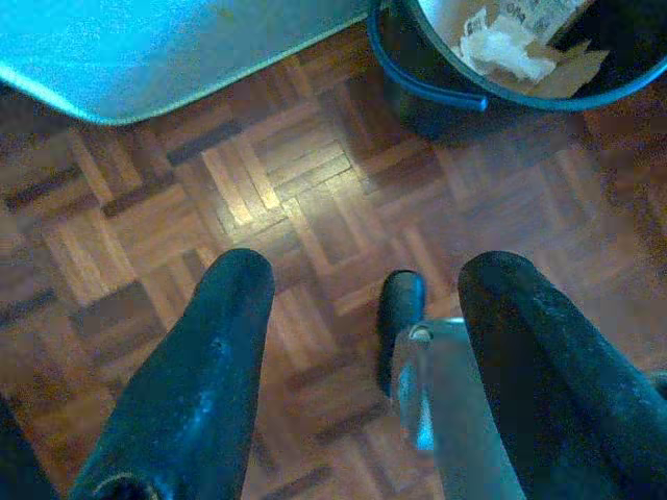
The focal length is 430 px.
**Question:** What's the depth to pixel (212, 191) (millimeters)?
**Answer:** 644 mm

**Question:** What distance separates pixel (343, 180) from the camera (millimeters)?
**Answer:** 646 mm

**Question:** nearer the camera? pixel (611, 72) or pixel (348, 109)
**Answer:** pixel (611, 72)

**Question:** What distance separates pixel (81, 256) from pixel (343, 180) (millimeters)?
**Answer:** 415 mm

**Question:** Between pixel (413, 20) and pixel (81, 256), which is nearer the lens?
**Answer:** pixel (413, 20)

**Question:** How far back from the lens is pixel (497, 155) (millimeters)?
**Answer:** 643 mm

